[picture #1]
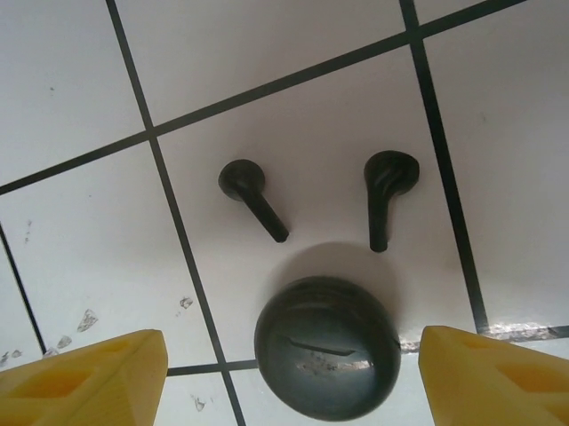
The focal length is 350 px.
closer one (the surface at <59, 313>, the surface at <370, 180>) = the surface at <370, 180>
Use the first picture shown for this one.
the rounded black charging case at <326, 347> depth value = 4 inches
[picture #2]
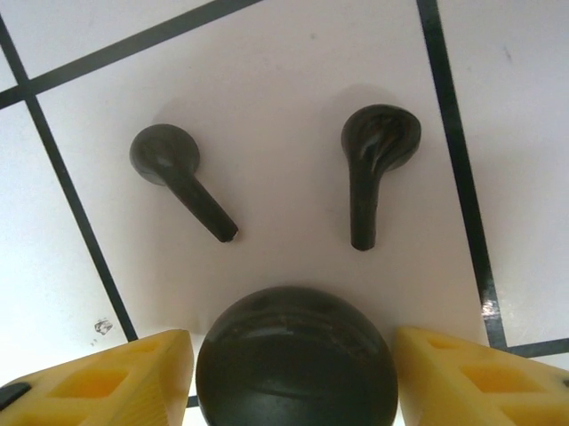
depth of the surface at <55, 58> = 4 inches
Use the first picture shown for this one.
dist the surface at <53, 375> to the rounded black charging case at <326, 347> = 3 inches
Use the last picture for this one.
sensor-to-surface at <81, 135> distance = 4 inches
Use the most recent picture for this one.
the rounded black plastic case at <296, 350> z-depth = 3 inches
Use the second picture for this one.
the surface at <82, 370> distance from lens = 3 inches
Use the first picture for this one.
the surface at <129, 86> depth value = 5 inches
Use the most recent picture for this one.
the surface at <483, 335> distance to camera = 3 inches
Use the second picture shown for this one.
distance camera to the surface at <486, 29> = 3 inches
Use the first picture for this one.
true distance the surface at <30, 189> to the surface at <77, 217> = 1 inch
